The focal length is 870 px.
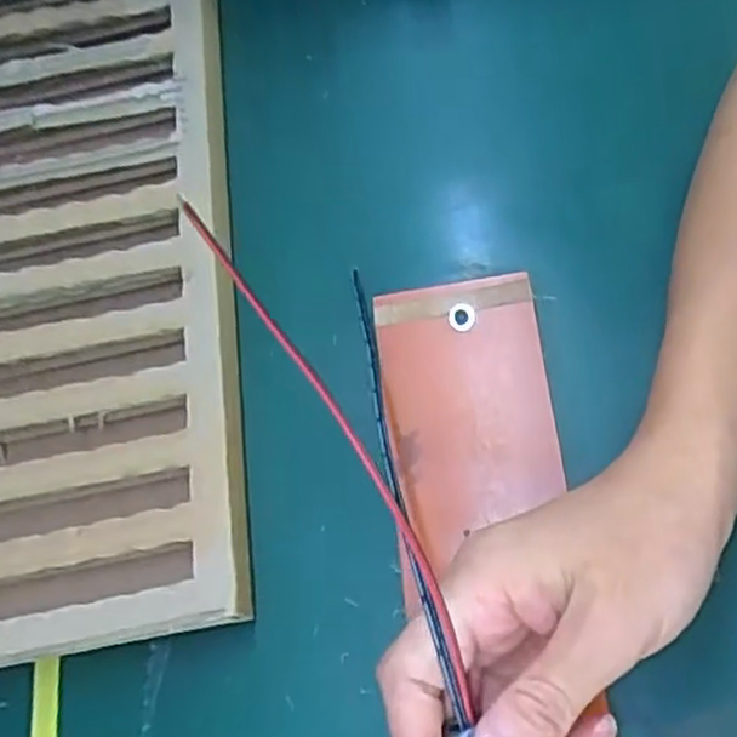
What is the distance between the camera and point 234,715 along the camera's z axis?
361mm

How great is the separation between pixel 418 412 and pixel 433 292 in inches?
2.24

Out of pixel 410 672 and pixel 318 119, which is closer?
pixel 410 672

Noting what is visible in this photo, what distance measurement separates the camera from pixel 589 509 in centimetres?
29.0

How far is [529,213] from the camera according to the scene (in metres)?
0.405

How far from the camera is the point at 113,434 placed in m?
0.405

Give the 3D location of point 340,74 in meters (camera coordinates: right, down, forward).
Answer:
(-0.013, -0.152, 0.452)

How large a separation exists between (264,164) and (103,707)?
0.817 feet

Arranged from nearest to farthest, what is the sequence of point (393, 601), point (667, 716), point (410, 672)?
point (410, 672), point (667, 716), point (393, 601)

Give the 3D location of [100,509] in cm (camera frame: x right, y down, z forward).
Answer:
(-11.2, 6.0, 39.3)

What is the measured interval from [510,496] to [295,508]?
9.2 centimetres

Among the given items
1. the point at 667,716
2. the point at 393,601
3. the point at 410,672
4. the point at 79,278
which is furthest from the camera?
the point at 79,278

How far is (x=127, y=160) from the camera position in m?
0.439

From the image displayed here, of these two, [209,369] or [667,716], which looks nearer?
[667,716]

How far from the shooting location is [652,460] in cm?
29.6

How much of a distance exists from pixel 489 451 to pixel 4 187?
266mm

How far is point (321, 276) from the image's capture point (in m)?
0.410

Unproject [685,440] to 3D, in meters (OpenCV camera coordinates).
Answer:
(0.111, 0.025, 0.294)

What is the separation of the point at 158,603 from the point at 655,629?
0.629 feet

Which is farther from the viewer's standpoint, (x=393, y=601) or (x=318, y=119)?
(x=318, y=119)

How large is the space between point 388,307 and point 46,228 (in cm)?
16.4

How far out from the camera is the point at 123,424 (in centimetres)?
40.3

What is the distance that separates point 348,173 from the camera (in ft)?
1.414
